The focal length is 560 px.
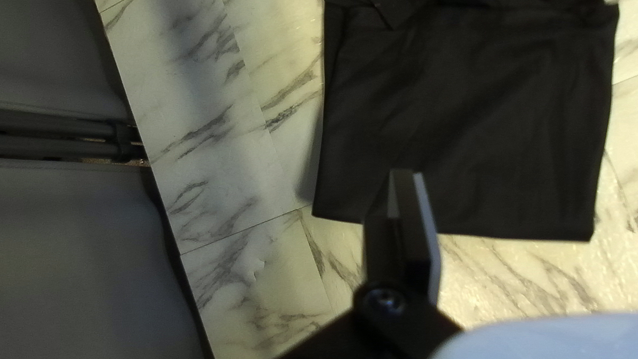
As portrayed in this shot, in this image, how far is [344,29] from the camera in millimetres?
582

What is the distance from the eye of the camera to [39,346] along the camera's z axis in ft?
1.54

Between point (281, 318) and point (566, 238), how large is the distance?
1.008 ft

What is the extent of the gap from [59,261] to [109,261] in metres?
0.06

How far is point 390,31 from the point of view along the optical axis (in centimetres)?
56.7

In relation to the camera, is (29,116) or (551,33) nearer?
(551,33)

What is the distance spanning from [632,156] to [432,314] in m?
0.48

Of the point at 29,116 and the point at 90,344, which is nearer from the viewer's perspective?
the point at 90,344

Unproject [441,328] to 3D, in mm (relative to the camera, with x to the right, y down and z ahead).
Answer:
(21, 25, 93)

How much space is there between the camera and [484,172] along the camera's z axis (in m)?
0.53

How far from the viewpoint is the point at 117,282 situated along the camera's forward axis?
0.58 metres

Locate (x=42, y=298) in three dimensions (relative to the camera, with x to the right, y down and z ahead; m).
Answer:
(-0.240, 0.104, 0.493)

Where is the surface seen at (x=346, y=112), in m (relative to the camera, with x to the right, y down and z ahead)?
(0.028, -0.067, 0.567)

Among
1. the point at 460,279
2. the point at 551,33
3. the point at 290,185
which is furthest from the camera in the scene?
the point at 290,185

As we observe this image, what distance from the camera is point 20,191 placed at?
52.2 centimetres

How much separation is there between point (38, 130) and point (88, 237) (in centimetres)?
11.6

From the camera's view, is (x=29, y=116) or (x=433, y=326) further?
(x=29, y=116)

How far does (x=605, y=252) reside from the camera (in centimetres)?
50.5

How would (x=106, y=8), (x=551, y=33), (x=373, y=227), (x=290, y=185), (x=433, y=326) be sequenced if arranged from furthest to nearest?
1. (x=106, y=8)
2. (x=290, y=185)
3. (x=551, y=33)
4. (x=373, y=227)
5. (x=433, y=326)

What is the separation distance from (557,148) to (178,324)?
0.44m

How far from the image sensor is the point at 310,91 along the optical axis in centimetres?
60.5

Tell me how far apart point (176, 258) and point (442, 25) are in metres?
0.39

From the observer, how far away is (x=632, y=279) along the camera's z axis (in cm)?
49.6
